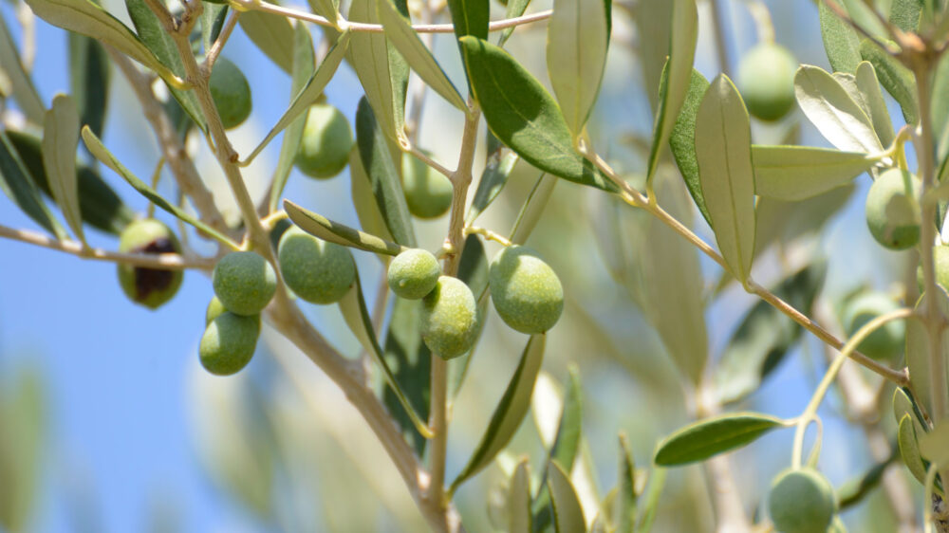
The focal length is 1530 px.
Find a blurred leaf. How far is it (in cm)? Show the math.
Location: (728, 173)
Edge pixels: (716, 78), (743, 283)
Size in the image = √((743 - 716)² + (283 - 78)²) = 207 px
Physical size ≈ 4.3 cm
Distance from the camera = focal length · physical size / size in the image = 1530 · 4.3 / 207 = 31.8 cm
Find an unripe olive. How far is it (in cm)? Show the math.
Location: (143, 276)
Edge pixels: (145, 218), (152, 308)
Size in the image = √((152 - 145)² + (308 - 218)²) = 90 px
Physical size ≈ 2.5 cm
Distance from the camera = focal length · physical size / size in the image = 1530 · 2.5 / 90 = 42.5 cm
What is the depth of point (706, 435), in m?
0.33
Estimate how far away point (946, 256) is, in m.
0.34
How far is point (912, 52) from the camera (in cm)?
28.1
